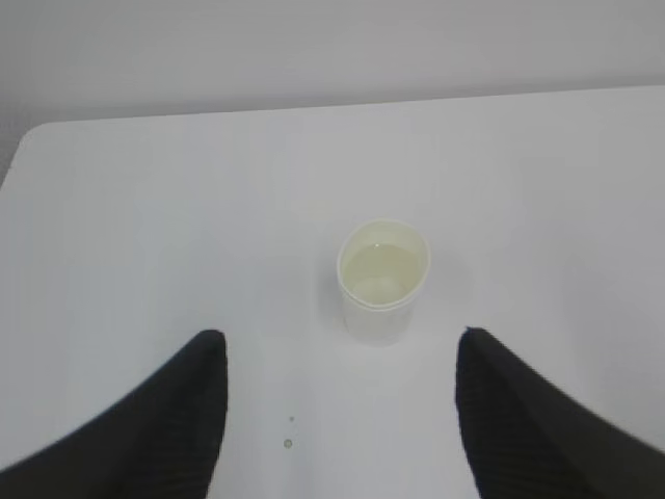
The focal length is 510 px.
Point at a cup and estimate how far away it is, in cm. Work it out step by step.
Pixel: (384, 255)
Opposite edges: (355, 337), (398, 222)
Size in pixels = √((398 − 355)² + (337 − 222)²) = 123 px
Physical size ≈ 9.8 cm
Depth = focal length × physical size / size in pixels = 510 × 9.8 / 123 = 40.6 cm
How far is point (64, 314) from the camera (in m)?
0.445
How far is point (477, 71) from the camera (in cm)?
62.3
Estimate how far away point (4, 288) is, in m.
0.462
